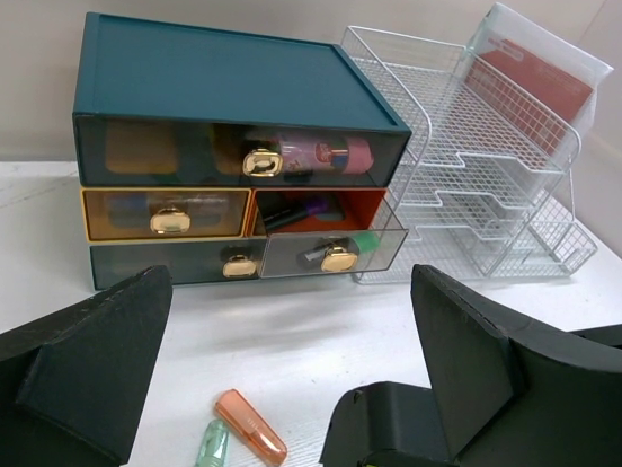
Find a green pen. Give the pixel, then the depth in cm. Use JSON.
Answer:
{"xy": [209, 457], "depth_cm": 39.1}

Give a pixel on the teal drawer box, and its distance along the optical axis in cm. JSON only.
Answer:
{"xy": [223, 73], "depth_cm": 46.6}

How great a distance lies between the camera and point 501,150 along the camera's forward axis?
657 mm

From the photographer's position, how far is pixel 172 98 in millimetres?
402

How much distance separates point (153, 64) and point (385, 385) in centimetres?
38.4

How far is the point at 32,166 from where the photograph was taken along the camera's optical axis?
622 mm

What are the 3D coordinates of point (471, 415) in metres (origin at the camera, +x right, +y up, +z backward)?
(0.035, -0.040, -0.097)

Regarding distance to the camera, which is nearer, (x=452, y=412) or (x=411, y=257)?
(x=452, y=412)

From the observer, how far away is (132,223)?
0.442 metres

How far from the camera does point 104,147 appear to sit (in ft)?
1.234

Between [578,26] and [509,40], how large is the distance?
0.321m

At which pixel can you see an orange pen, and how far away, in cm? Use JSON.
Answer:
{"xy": [249, 428], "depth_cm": 42.0}

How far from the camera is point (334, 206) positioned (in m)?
0.582

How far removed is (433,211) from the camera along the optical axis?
26.80 inches

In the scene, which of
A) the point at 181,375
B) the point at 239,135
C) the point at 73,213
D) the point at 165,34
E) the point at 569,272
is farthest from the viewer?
the point at 569,272

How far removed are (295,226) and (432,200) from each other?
182 millimetres

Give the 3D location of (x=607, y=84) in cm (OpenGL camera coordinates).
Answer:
(56.3, 28.3, -83.1)

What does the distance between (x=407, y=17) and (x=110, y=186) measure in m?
0.556

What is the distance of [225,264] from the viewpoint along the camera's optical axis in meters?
0.514

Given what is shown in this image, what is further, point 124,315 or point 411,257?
point 411,257
